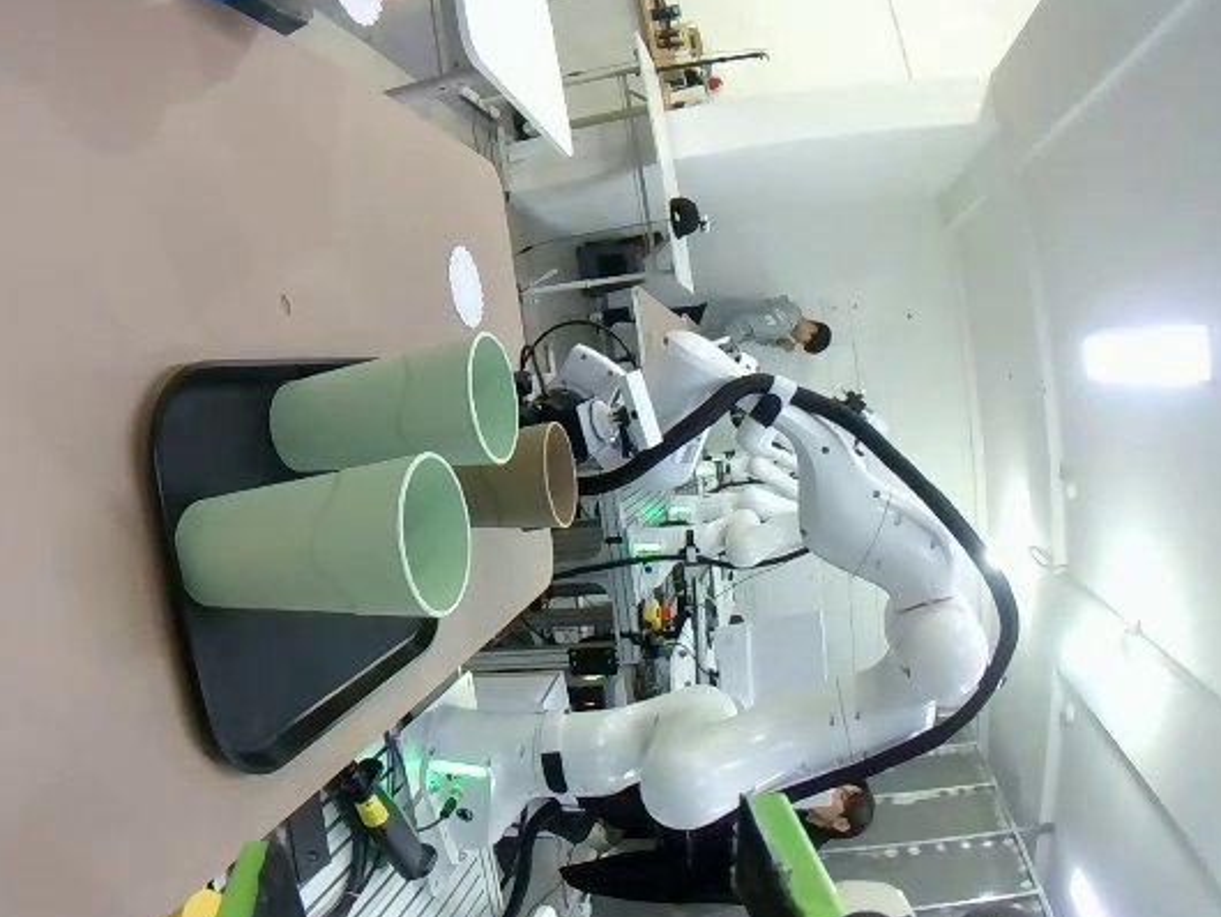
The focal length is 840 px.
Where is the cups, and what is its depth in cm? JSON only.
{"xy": [323, 565], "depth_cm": 42.4}
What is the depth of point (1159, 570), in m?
2.72
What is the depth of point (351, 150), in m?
0.74
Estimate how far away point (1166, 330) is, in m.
2.54
